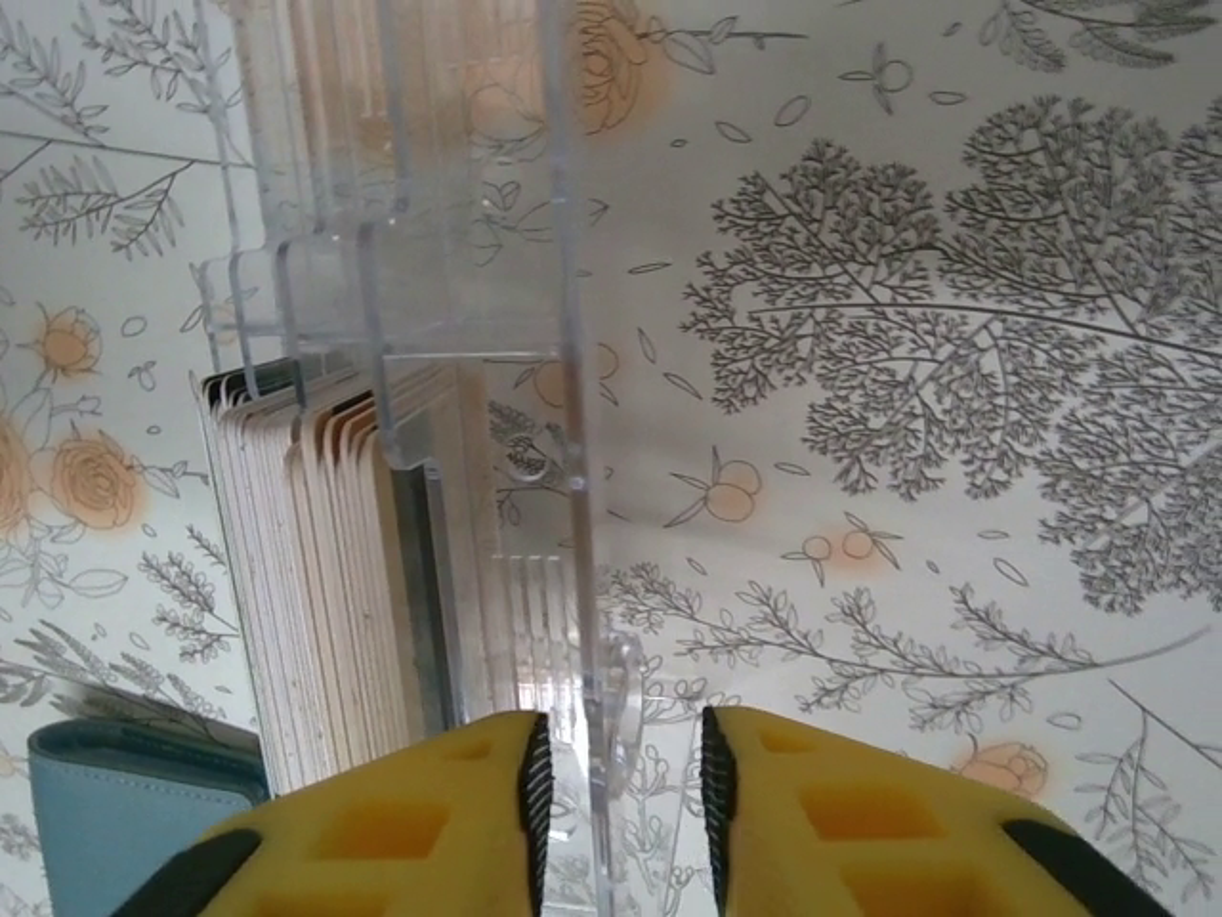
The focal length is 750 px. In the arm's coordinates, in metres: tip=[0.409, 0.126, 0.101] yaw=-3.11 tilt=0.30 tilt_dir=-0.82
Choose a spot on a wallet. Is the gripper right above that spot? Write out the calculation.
Wallet: pixel (128, 793)
Going straight down, the gripper lands at: (692, 530)
Error right in the image: about -0.161 m
Error up in the image: about -0.082 m
Image right, in the arm's axes = (cos(yaw), sin(yaw)) = (cos(-3.11), sin(-3.11)) = (-1.000, -0.032)
Image up, in the arm's axes = (-sin(yaw), cos(yaw)) = (0.032, -1.000)
Move = error right * image right + error up * image up = -0.161 * (-1.000, -0.032) + (-0.082) * (0.032, -1.000) = (0.158, 0.087) m
New position = tip + move = (0.409, 0.126) + (0.158, 0.087) = (0.567, 0.213) m
Length of the move = sqrt(0.158^2 + 0.087^2) = 0.180 m
Lined up (within 0.02 m)? 0.180 >= 0.02, so no
